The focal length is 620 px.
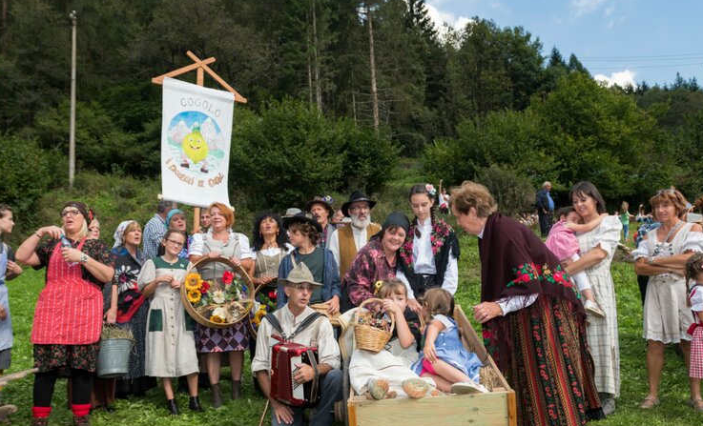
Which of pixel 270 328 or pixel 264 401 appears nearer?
pixel 270 328

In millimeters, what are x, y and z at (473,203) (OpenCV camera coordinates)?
(829, -54, 4442)

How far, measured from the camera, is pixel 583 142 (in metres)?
40.6

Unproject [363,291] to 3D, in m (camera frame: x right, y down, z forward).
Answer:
(0.10, 0.68, 5.33)

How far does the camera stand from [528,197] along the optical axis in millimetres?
25840

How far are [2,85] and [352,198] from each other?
33328 mm

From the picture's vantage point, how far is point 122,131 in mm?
33924

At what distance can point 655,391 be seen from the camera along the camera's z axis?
5816 mm

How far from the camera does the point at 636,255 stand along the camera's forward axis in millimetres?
6259

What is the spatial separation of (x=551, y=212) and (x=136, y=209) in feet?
55.8

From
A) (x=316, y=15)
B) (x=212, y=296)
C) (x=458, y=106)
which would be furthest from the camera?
(x=458, y=106)

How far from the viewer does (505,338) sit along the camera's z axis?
439 centimetres

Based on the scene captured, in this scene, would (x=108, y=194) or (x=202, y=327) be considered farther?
(x=108, y=194)

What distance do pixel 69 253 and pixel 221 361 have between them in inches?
101

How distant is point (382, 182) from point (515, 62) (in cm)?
3265

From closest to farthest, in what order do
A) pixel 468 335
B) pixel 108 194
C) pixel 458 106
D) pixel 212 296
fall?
pixel 468 335
pixel 212 296
pixel 108 194
pixel 458 106

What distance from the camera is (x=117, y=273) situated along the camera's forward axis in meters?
5.97

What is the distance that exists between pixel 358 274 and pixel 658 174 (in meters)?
37.5

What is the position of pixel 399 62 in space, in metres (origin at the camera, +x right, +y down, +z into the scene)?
(2.87, -9.44, 41.10)

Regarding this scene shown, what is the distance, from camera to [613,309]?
18.7 ft

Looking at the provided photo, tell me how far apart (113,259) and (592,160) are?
37119 millimetres

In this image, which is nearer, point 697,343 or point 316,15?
point 697,343

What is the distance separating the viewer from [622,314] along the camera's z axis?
1071cm
